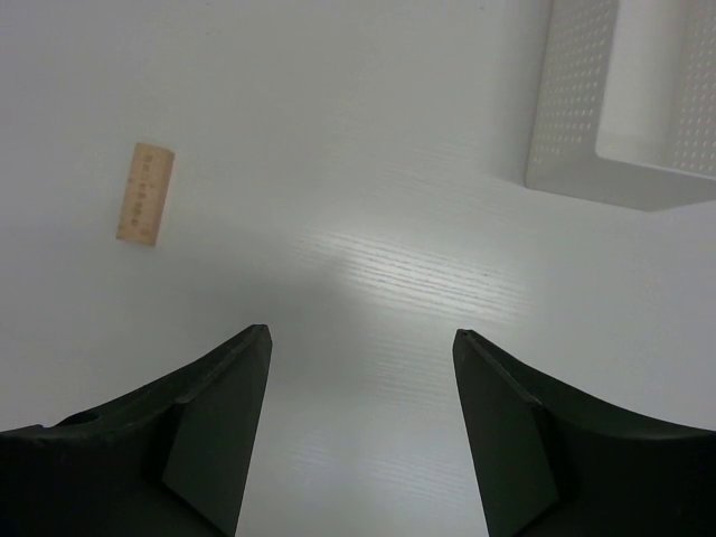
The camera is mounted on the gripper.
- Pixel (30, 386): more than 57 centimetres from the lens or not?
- no
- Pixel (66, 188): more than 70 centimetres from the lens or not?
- no
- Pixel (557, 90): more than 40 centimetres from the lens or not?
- no
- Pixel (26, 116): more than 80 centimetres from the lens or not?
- no
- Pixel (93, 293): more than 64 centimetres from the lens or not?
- no
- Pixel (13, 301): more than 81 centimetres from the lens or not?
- no
